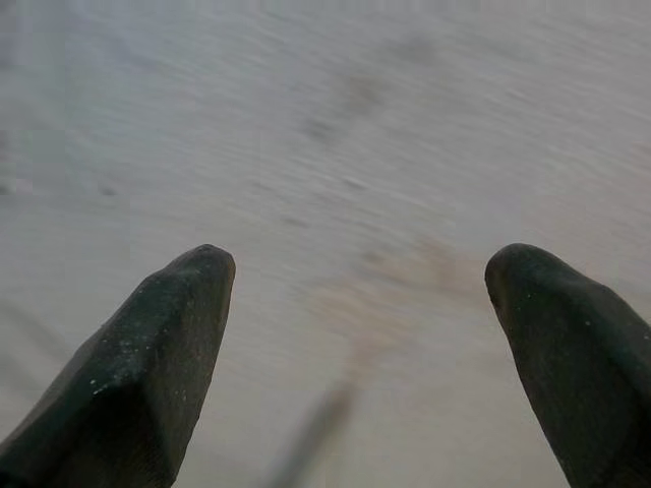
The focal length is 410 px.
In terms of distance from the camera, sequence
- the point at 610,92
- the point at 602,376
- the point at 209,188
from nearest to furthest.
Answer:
the point at 602,376, the point at 610,92, the point at 209,188

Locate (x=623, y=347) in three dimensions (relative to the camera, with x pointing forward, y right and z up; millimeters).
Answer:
(61, 44, -16)

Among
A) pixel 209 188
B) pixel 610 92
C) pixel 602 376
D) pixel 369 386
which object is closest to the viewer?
pixel 602 376

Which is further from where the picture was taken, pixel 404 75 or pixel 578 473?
pixel 404 75

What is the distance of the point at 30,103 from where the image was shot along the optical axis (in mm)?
136

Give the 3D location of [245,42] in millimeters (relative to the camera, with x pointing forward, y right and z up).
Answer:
(117, -23, 55)

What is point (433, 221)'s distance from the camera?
0.454ft

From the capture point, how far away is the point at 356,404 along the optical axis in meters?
0.194

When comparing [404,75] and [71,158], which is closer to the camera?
[404,75]

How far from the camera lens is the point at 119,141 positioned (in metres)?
0.139

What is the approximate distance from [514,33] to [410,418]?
0.531ft

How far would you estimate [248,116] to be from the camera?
12.9cm

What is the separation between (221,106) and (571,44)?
0.099 metres

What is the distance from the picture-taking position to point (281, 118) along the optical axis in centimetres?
12.8

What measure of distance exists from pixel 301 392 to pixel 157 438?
140mm

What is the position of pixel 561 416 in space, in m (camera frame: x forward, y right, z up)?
(0.073, 0.042, -0.032)

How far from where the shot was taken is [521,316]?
87mm

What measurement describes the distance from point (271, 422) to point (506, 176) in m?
0.165

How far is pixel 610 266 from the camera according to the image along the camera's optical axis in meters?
0.136

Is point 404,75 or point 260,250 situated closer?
point 404,75

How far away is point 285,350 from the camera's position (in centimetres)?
18.2

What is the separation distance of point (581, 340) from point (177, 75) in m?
0.123

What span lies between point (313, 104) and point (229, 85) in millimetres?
26
